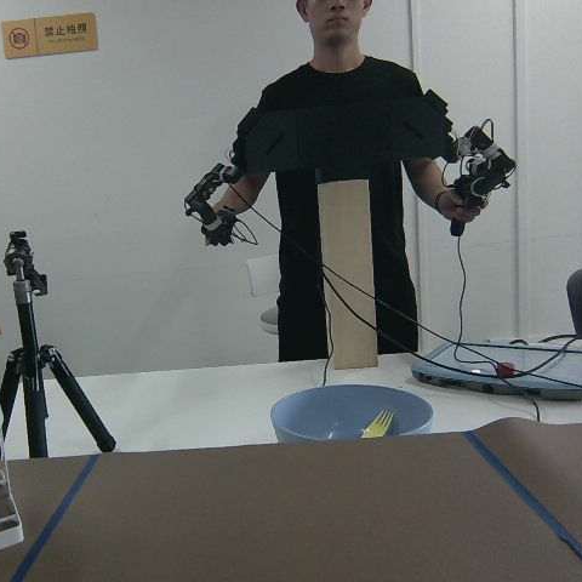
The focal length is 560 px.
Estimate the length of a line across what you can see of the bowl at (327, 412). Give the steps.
Physical size ~ 19.4 cm
Edges: (272, 417), (429, 405)
Apparent size = sqrt((429 - 272)**2 + (417 - 405)**2) = 157 px
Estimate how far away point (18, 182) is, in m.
2.385
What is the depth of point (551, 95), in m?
2.316
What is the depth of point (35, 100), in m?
2.336
